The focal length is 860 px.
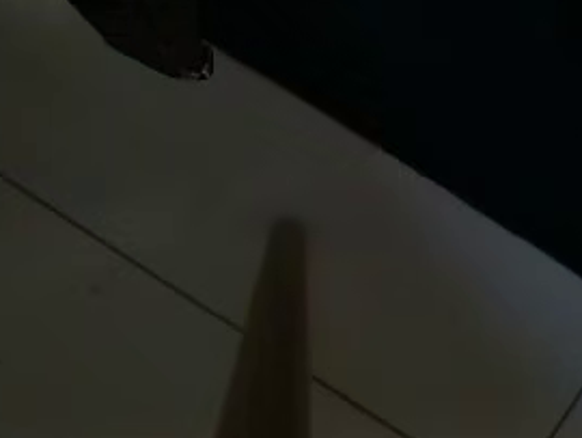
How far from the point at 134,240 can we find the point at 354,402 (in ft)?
0.71

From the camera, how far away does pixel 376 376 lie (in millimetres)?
672

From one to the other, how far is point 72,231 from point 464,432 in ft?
1.15

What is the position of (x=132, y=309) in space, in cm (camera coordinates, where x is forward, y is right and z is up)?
(70.9, -12.5, -7.2)

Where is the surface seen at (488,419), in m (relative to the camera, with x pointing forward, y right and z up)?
(0.659, 0.153, -0.155)

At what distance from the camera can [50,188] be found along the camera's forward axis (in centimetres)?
71.4

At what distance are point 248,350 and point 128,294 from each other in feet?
0.88

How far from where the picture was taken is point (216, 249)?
2.248ft

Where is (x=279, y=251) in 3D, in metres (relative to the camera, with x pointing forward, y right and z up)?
(0.628, -0.008, -0.023)

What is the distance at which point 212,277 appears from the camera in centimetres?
68.8

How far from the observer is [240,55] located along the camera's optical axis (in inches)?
26.06

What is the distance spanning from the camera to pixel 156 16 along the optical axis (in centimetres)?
9.6

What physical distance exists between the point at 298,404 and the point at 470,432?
0.30m

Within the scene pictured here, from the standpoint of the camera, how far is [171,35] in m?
0.10

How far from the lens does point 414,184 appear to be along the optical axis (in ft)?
2.12

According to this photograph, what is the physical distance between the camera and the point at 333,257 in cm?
66.5
